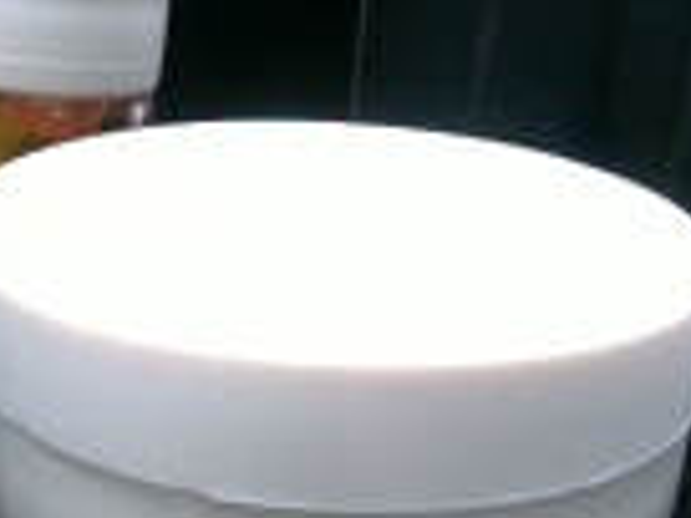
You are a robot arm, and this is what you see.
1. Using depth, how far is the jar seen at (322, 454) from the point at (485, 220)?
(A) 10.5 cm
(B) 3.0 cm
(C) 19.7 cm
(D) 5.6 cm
B
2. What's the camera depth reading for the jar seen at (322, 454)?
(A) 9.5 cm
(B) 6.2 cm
B
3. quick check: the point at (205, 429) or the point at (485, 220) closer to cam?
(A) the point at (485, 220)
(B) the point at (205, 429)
B
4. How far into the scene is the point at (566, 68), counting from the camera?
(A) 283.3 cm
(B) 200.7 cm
B
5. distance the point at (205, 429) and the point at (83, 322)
1.0 cm
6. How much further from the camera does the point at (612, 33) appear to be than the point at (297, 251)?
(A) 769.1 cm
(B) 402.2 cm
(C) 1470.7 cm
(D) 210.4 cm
D
